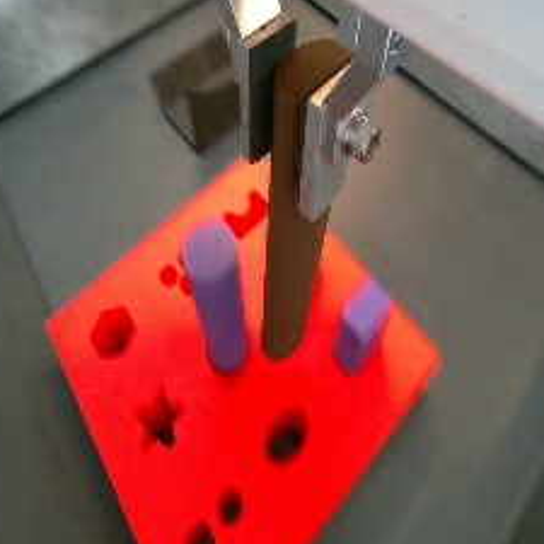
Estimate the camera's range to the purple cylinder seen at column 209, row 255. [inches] 8.7 in.
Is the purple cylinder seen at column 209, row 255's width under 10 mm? Nope.
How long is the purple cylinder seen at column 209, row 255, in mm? 99 mm.
